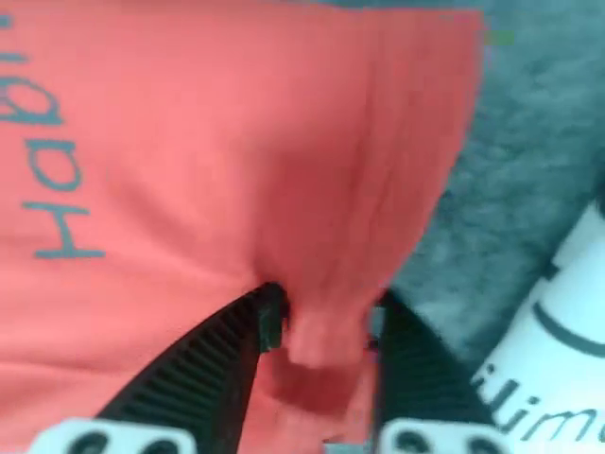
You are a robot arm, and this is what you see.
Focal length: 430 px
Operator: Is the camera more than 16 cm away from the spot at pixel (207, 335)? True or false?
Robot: False.
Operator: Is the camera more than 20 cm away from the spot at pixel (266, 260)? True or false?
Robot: False.
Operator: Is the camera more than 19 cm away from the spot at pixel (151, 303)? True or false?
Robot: False.
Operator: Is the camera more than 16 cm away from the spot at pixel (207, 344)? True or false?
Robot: False.
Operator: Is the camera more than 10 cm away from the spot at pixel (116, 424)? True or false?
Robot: False.
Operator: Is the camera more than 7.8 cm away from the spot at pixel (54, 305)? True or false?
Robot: True.
